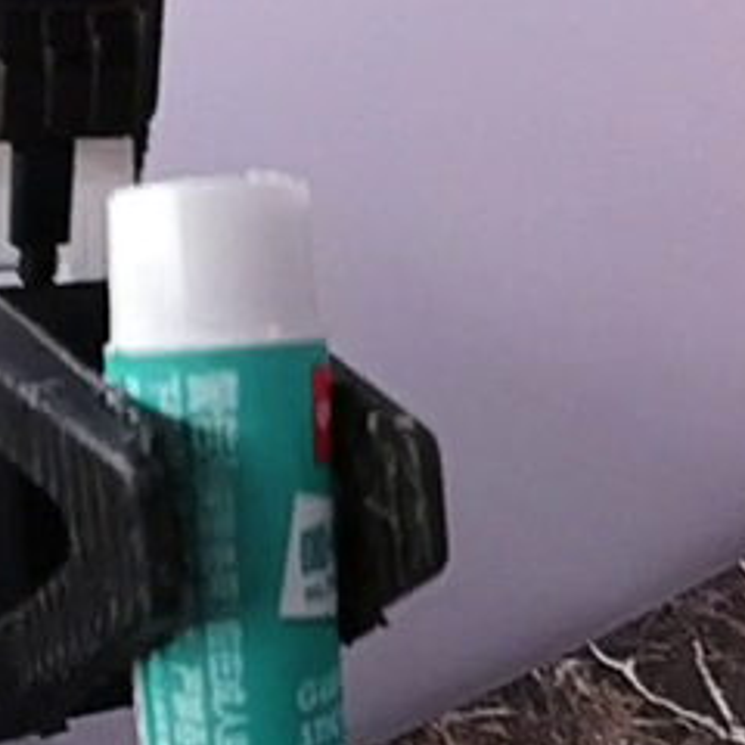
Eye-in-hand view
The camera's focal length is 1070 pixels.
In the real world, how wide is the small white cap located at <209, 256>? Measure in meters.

Just about 0.020 m.

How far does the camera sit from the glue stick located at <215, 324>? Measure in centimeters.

I'd say 9.9 cm.

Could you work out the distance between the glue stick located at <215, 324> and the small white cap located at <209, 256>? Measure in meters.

I get 0.007 m.

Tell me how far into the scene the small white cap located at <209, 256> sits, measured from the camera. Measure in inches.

It's roughly 3.9 in from the lens.

